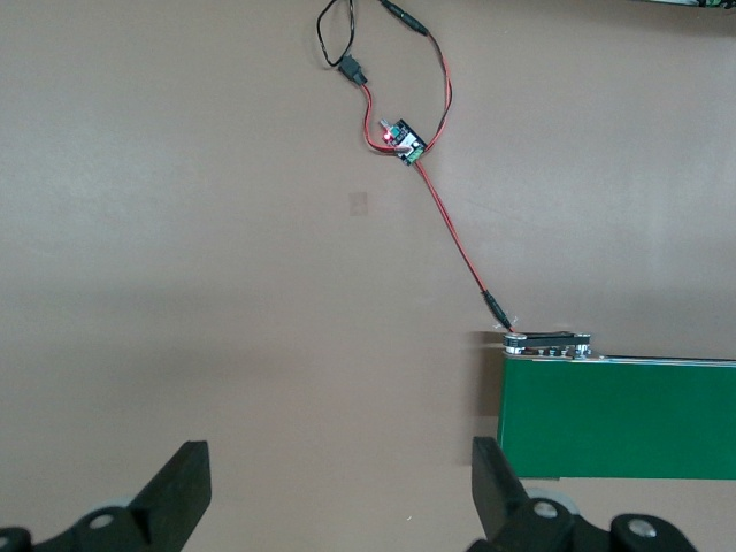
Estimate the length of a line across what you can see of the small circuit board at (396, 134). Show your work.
True size ≈ 6.5 cm
Edge pixels: (382, 120), (418, 156)
Apparent size = √((418 − 382)² + (156 − 120)²) = 51 px
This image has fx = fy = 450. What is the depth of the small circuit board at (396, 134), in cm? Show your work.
Distance from the camera = focal length × true size ÷ apparent size = 450 × 6.5 ÷ 51 = 57.4 cm
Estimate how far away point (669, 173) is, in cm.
58.9
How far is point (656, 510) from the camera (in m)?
0.641
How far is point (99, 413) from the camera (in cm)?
57.6
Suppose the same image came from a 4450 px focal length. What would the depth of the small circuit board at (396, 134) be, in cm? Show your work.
Distance from the camera = focal length × true size ÷ apparent size = 4450 × 6.5 ÷ 51 = 567.2 cm
